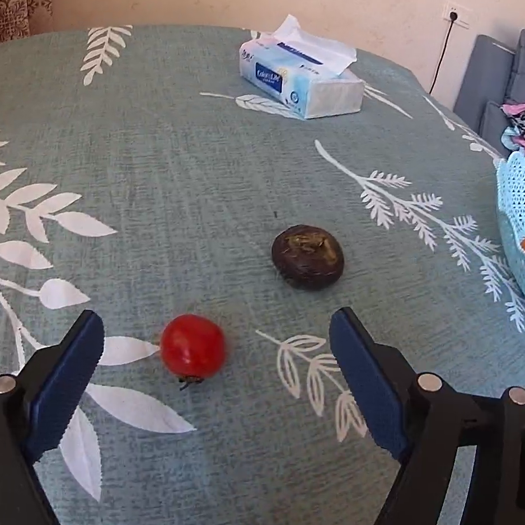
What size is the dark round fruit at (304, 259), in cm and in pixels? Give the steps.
Actual size ≈ 3.6 cm
Endpoints: (281, 275), (335, 239)
Size in the image = √((335 - 281)² + (275 - 239)²) = 65 px
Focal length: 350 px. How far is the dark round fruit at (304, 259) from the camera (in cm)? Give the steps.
Depth = focal length · actual size / size in the image = 350 · 3.6 / 65 = 19.4 cm
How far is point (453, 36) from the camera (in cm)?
105.4
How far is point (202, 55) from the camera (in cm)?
40.8
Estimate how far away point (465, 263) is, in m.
0.21
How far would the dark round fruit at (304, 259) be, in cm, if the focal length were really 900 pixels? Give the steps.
Depth = focal length · actual size / size in the image = 900 · 3.6 / 65 = 49.8 cm
